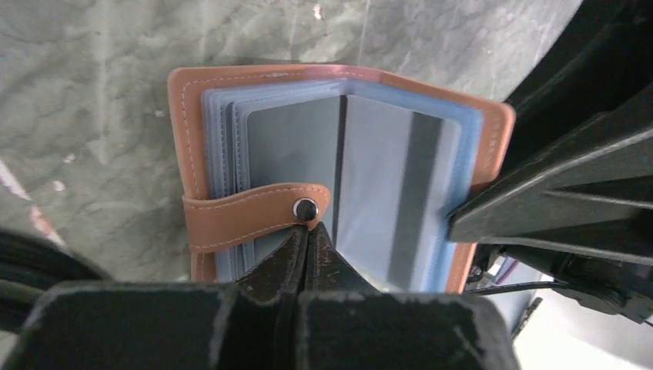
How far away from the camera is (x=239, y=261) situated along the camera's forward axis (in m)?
0.131

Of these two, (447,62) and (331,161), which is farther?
(447,62)

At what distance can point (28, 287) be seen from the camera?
97 millimetres

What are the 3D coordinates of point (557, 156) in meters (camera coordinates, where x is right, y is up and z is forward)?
(0.077, 0.010, 0.109)

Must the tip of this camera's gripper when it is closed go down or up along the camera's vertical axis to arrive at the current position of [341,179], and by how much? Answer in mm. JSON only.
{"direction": "up", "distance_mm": 21}

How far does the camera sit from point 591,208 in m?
0.122

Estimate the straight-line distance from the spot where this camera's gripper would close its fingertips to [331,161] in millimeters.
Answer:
33

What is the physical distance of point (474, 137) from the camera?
0.117m

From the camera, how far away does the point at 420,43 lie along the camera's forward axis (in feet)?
0.610

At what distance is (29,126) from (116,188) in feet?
0.093

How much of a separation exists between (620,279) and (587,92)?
0.853ft

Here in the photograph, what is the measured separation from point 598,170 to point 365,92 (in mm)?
88

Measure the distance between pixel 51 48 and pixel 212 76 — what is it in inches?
1.67

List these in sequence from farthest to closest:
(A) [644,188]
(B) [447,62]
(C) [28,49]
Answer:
(B) [447,62]
(A) [644,188]
(C) [28,49]

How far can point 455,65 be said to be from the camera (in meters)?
0.216

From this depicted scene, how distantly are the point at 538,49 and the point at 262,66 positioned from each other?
0.945 feet

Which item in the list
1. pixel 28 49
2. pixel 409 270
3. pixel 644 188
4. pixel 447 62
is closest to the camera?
pixel 28 49

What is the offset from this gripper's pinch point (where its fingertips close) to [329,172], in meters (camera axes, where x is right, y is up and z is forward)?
(0.008, 0.025, 0.014)

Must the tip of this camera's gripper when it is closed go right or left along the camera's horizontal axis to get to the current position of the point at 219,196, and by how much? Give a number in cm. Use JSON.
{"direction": "left", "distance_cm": 3.2}

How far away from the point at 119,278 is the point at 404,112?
0.125 m

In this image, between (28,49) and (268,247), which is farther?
(268,247)

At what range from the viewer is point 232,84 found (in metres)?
0.116

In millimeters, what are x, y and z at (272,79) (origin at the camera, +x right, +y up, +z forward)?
(-20, 41, 126)

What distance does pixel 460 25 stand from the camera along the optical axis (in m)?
0.204

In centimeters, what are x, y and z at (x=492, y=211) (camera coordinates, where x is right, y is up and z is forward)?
(6.0, -0.9, 11.8)

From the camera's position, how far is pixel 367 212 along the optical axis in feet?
0.528

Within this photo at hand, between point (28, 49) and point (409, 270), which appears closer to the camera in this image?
point (28, 49)
